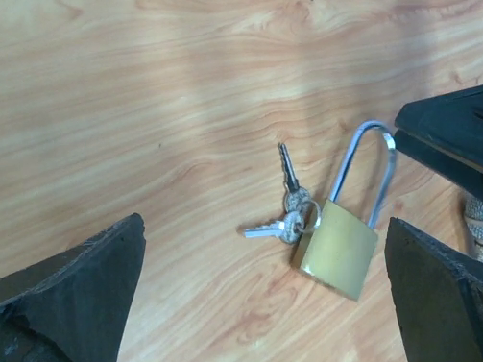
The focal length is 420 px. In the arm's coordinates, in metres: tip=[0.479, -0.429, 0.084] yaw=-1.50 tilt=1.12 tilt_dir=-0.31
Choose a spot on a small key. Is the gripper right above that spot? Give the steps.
Small key: at (279, 229)
Going straight down, the gripper lands at: (182, 223)
Offset right in the image ≈ 0.060 m
Offset up in the image ≈ -0.003 m
Image right, in the arm's axes = (cos(yaw), sin(yaw)) = (cos(-1.50), sin(-1.50)) = (0.071, -0.997)
Image up, in the arm's axes = (-sin(yaw), cos(yaw)) = (0.997, 0.071)
Move = offset right * image right + offset up * image up = 0.060 * (0.071, -0.997) + (-0.003) * (0.997, 0.071) = (0.001, -0.060) m
Target = tip + move = (0.479, -0.429) + (0.001, -0.060) = (0.480, -0.489) m
Length of the move = sqrt(0.001^2 + (-0.060)^2) = 0.060 m
Lined up (within 0.02 m)? 0.060 >= 0.02, so no
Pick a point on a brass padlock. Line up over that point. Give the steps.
Brass padlock: at (336, 249)
Going straight down, the gripper lands at: (182, 223)
Offset right in the image ≈ 0.093 m
Offset up in the image ≈ -0.015 m
Image right, in the arm's axes = (cos(yaw), sin(yaw)) = (cos(-1.50), sin(-1.50)) = (0.071, -0.997)
Image up, in the arm's axes = (-sin(yaw), cos(yaw)) = (0.997, 0.071)
Move = offset right * image right + offset up * image up = 0.093 * (0.071, -0.997) + (-0.015) * (0.997, 0.071) = (-0.008, -0.094) m
Target = tip + move = (0.479, -0.429) + (-0.008, -0.094) = (0.471, -0.523) m
Length of the move = sqrt((-0.008)^2 + (-0.094)^2) = 0.094 m
Lined up before moving (within 0.02 m)? 0.094 >= 0.02, so no
